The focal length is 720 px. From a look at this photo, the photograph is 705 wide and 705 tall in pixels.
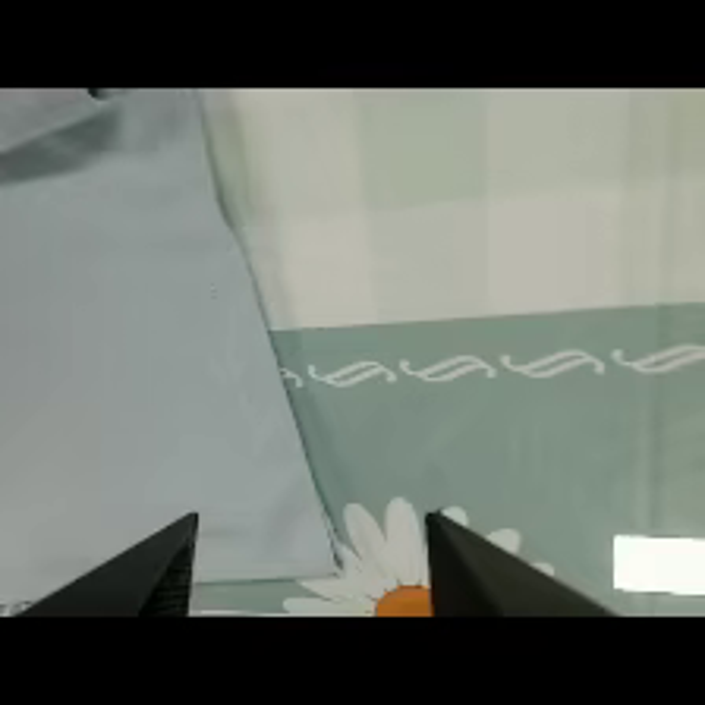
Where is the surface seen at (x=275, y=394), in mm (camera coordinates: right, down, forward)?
(-12, 1, 290)

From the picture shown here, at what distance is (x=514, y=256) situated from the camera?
0.804 feet

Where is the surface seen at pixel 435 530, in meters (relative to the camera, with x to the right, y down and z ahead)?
(0.033, 0.035, 0.184)

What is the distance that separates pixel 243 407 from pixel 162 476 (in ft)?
0.183

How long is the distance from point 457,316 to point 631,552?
0.378ft

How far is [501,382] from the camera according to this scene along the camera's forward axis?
0.866 feet

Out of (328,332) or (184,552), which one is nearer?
(184,552)

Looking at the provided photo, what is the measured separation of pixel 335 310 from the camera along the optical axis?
269 millimetres

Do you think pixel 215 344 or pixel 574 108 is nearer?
pixel 574 108

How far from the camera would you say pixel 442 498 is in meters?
0.288

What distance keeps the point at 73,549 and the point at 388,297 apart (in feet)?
0.669

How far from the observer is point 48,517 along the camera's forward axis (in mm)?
350

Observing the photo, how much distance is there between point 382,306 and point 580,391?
3.03 inches

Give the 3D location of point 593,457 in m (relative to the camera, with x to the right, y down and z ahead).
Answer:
(0.106, 0.025, 0.267)

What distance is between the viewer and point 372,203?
249mm

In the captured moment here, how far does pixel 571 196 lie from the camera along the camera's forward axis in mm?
233

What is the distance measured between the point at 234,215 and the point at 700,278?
15.9 centimetres

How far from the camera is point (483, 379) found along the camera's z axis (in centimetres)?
26.5

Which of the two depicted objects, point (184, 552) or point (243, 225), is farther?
point (243, 225)

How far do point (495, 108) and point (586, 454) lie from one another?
0.417 ft

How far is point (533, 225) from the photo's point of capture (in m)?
0.239
